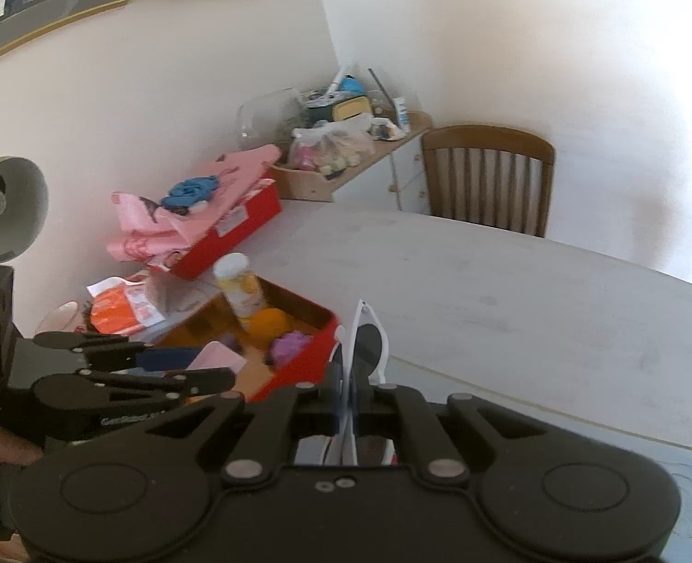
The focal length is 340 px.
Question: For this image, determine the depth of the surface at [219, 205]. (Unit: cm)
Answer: Estimated at 55.9 centimetres.

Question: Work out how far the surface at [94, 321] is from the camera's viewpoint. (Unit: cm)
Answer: That's 46.8 centimetres.

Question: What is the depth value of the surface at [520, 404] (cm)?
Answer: It's about 29.3 centimetres away.

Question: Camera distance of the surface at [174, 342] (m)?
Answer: 0.407 metres from the camera.

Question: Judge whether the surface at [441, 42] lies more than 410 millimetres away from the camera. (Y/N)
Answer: Y

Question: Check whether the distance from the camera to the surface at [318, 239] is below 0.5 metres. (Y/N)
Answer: N

